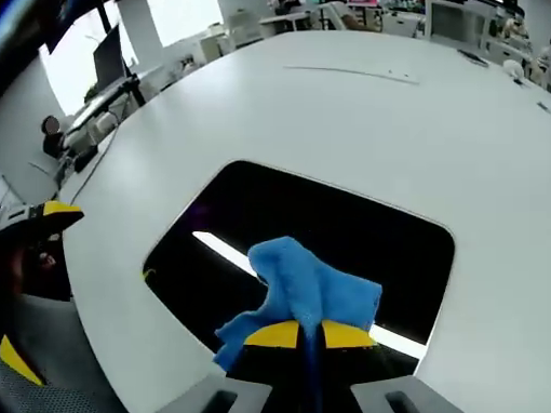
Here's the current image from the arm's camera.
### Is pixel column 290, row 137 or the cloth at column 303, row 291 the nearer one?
The cloth at column 303, row 291

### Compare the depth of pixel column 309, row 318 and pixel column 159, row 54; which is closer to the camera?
Pixel column 309, row 318

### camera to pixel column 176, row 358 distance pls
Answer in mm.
131 millimeters

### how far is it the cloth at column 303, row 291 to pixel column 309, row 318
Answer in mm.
15 millimeters

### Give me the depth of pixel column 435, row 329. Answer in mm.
101 millimeters

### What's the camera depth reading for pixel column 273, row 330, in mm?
92 millimeters

